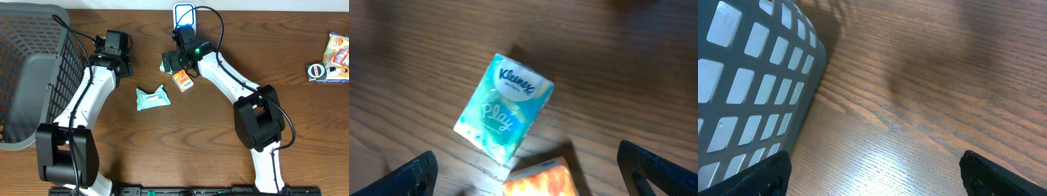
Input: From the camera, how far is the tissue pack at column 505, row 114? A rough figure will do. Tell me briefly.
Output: Roughly 0.13 m.
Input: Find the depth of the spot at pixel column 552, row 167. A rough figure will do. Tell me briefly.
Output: Approximately 0.13 m.
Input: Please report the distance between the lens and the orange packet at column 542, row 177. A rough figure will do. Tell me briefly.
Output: Roughly 0.13 m from the viewpoint.
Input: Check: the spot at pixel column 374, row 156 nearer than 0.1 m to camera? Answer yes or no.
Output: No.
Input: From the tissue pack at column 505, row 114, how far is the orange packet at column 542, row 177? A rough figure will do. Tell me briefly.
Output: Approximately 0.05 m.
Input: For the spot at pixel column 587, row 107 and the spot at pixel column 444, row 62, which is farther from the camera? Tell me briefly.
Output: the spot at pixel column 444, row 62
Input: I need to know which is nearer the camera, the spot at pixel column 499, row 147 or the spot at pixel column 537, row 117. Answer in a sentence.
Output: It's the spot at pixel column 499, row 147.
